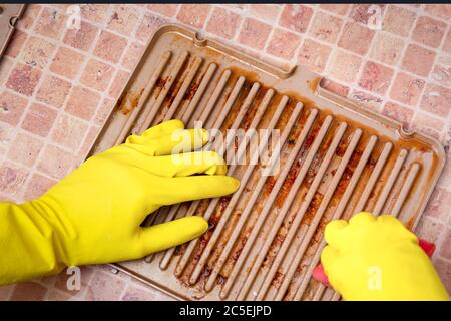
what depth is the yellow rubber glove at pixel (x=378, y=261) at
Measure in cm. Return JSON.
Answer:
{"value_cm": 73.6}
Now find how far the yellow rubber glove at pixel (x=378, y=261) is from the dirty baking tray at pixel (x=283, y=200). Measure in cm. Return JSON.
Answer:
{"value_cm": 12.1}
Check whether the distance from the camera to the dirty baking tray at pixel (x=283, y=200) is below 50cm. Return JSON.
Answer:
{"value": false}
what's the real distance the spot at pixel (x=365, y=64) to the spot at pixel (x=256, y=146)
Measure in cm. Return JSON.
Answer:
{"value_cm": 13.6}
